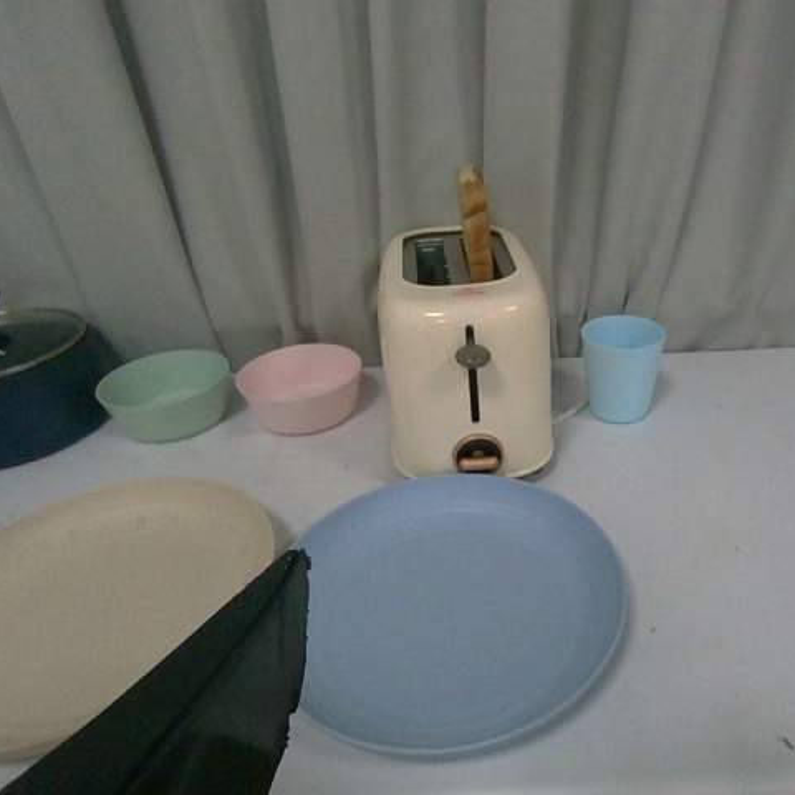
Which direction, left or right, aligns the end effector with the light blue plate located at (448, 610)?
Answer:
Left, no doubt.
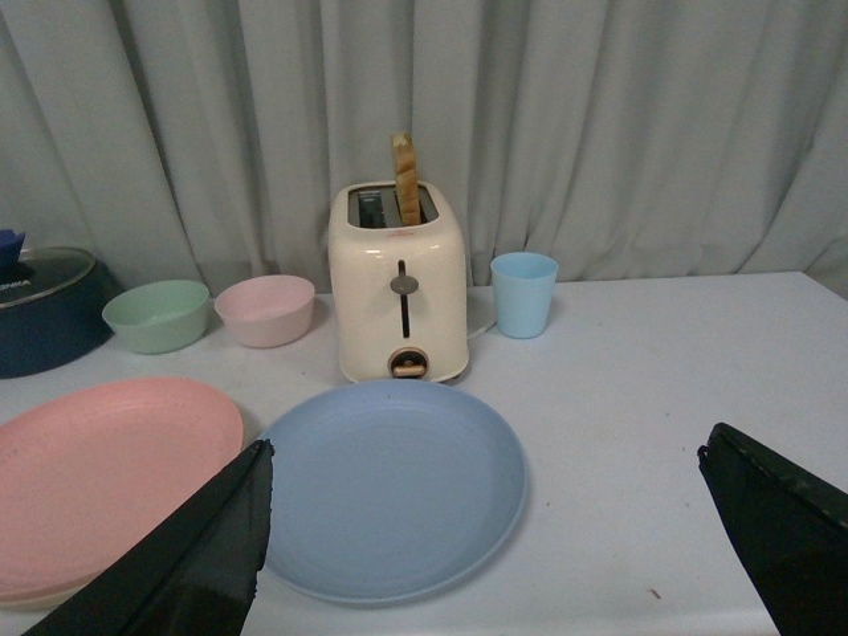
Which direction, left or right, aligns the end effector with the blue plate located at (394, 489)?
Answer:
Left, no doubt.
